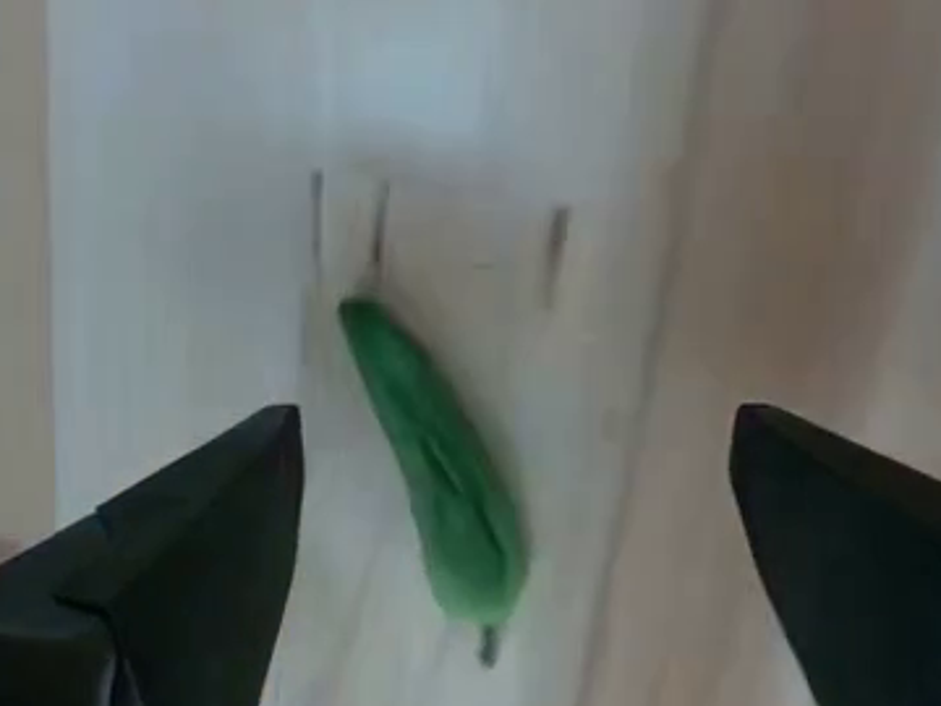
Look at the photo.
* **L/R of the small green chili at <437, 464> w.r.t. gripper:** left
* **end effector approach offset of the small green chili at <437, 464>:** 19mm
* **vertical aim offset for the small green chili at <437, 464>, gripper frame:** down: 13mm
